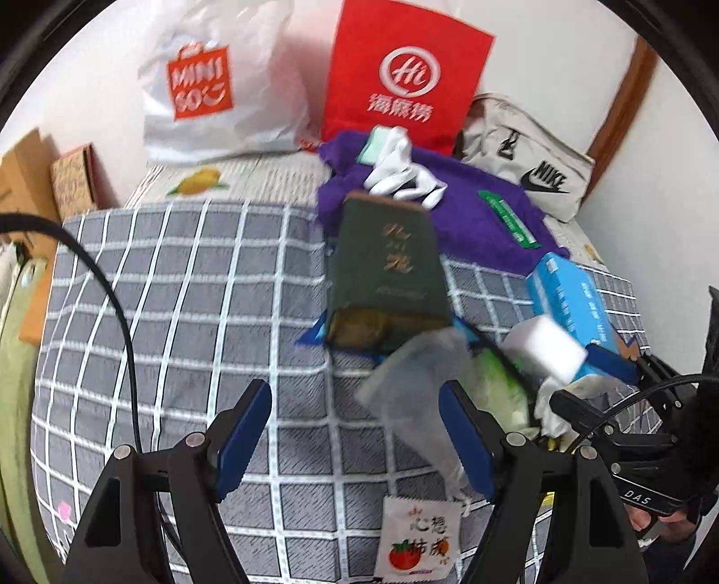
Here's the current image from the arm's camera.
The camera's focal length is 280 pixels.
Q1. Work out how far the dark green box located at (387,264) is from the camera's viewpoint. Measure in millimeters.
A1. Looks like 180 mm.

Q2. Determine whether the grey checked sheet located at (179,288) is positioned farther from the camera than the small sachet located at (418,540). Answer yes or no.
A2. Yes

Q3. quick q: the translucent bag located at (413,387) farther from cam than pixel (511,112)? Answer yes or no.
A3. No

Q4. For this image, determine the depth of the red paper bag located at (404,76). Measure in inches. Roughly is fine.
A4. Its depth is about 11 in.

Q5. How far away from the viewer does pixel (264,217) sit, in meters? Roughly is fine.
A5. Looks like 0.25 m.

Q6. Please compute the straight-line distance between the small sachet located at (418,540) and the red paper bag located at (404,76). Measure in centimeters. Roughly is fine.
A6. approx 52 cm

